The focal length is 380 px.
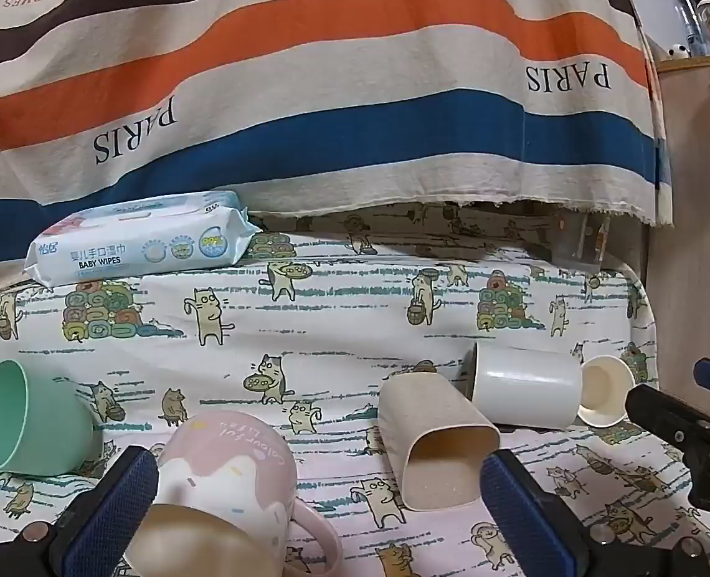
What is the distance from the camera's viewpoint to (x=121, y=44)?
0.289 metres

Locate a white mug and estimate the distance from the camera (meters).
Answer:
(527, 391), 0.324 meters

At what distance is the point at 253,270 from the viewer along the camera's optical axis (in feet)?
1.066

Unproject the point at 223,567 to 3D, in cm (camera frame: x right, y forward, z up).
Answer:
(-5.8, 13.3, -12.6)

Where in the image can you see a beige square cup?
(436, 453)

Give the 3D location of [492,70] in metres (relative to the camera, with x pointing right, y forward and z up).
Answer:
(0.144, 0.328, 0.224)

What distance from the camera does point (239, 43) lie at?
0.328 m

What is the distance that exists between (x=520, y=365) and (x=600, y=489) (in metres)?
0.139

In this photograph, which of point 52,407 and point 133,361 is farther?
point 133,361

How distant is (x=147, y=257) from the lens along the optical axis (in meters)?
0.288

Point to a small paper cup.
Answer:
(606, 391)

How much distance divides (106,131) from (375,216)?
354mm

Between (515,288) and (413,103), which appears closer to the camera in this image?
(413,103)

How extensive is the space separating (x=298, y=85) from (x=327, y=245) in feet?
0.600

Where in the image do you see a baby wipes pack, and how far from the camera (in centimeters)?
(144, 241), 28.3 centimeters

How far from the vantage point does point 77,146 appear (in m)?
0.312

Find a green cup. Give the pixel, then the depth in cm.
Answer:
[25, 422], 18.3 cm

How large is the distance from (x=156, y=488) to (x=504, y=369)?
31.3 cm

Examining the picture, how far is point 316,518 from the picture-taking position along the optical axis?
0.658 feet

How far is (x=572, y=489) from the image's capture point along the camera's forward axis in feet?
0.796

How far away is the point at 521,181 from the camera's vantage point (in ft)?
1.375

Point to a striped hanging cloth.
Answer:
(256, 60)

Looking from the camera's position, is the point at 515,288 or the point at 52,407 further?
the point at 515,288
